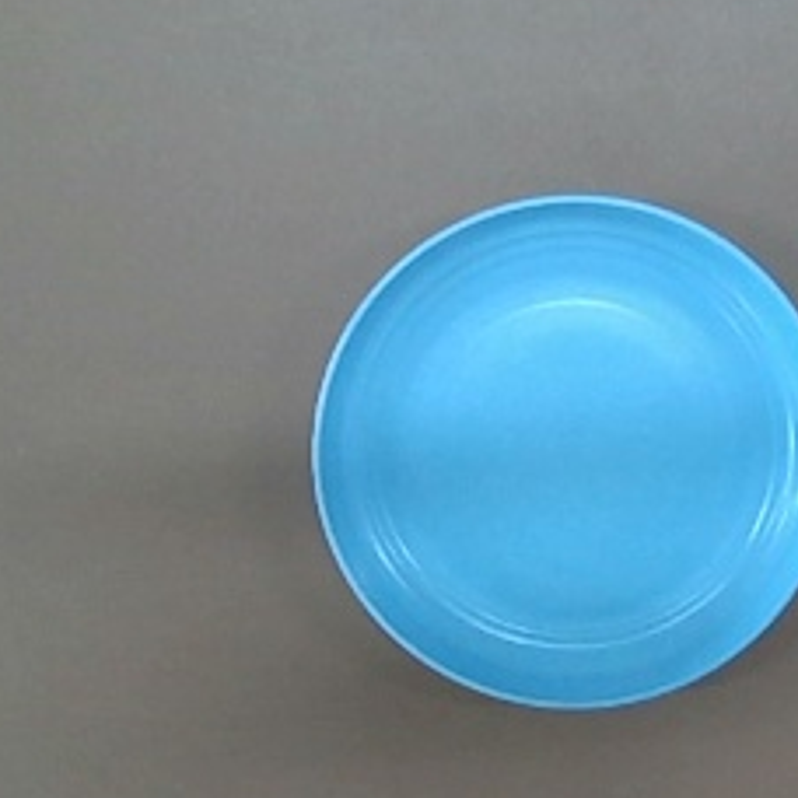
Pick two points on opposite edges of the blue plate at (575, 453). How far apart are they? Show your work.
Real span: about 19.5 cm
Edges: (575, 197), (575, 708)
Span in the image = 708 - 197 = 511 px
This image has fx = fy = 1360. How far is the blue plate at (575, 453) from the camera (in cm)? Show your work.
Depth = focal length * real span / span in the image = 1360 * 19.5 / 511 = 51.9 cm
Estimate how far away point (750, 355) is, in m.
0.513
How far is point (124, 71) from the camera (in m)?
0.494
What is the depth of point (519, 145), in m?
0.503
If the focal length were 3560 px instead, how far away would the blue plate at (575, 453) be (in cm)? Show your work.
Depth = focal length * real span / span in the image = 3560 * 19.5 / 511 = 135.9 cm
